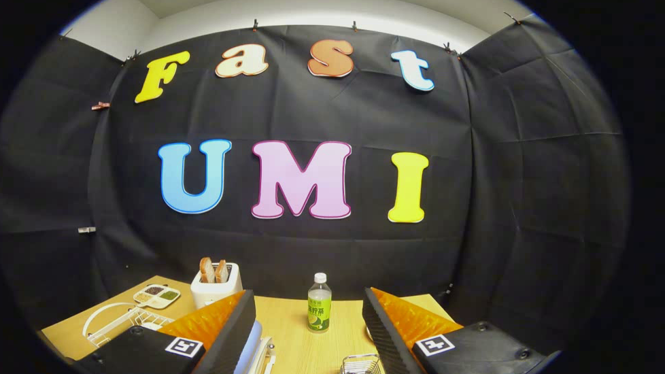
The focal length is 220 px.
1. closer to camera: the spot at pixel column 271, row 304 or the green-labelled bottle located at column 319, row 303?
The green-labelled bottle located at column 319, row 303
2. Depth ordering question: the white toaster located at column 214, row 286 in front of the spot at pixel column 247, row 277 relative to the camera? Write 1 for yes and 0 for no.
1
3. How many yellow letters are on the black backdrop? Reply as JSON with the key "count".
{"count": 2}
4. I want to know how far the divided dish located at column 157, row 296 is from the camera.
0.481 metres
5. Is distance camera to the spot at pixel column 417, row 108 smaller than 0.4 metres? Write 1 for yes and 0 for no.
0
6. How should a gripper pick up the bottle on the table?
Close the jaws gently around the sides of its body and keep it upright while lifting.
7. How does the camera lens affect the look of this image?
The wide fisheye lens curves the scene and leaves the corners dark.
